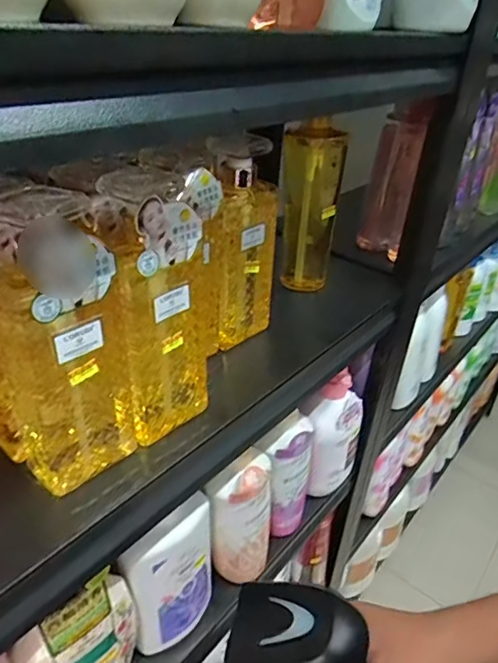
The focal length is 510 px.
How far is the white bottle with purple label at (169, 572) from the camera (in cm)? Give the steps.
Edges: (200, 491), (143, 654)
Real span ≈ 19.9 cm
Apparent span = sqrt((200 - 143)^2 + (654 - 491)^2) = 173 px
Distance = focal length * real span / apparent span = 510 * 19.9 / 173 = 58.7 cm
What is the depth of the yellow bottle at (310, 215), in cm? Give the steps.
Edges: (314, 118), (311, 292)
Real span ≈ 22.4 cm
Apparent span = sqrt((314 - 311)^2 + (292 - 118)^2) = 174 px
Distance = focal length * real span / apparent span = 510 * 22.4 / 174 = 65.7 cm
